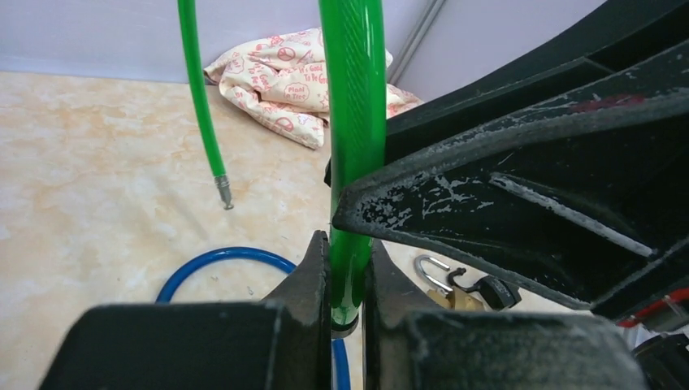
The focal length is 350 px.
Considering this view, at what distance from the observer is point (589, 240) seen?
9.1cm

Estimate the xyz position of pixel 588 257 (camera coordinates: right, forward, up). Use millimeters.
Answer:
(65, 94, -17)

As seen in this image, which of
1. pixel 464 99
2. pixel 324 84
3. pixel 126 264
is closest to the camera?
pixel 464 99

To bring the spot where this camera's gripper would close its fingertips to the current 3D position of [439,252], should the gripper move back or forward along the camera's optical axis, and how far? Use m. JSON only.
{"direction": "back", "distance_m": 0.060}

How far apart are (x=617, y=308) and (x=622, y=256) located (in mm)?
15

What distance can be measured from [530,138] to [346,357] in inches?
13.03

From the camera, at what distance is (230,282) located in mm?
360

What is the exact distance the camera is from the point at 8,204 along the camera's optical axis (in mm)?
316

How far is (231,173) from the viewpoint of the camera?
0.479 metres

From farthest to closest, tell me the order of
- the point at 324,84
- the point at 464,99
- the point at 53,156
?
the point at 324,84
the point at 53,156
the point at 464,99

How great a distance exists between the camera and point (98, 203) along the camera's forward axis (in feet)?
1.169

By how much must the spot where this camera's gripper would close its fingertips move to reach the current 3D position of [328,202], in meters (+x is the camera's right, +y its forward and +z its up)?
(-0.032, 0.379, 0.008)

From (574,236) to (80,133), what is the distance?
502 mm

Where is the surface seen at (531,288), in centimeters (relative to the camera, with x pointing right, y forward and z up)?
(4.9, 9.5, -2.5)

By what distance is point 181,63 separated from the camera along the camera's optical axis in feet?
1.927

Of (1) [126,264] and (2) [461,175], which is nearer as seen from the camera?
(2) [461,175]

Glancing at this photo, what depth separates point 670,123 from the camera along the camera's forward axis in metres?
0.072

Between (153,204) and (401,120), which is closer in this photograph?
(401,120)

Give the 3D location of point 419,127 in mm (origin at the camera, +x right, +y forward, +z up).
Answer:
(17, 87, 17)

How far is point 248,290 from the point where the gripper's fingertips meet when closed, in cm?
25.2

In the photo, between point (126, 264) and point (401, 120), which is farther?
point (126, 264)

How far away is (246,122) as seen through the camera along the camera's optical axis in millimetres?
582

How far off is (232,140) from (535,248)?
1.642 feet

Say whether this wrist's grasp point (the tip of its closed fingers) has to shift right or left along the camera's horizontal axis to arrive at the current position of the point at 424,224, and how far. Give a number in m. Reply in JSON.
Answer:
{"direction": "right", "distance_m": 0.018}

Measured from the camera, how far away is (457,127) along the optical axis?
0.287 feet

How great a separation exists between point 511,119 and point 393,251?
0.455 m
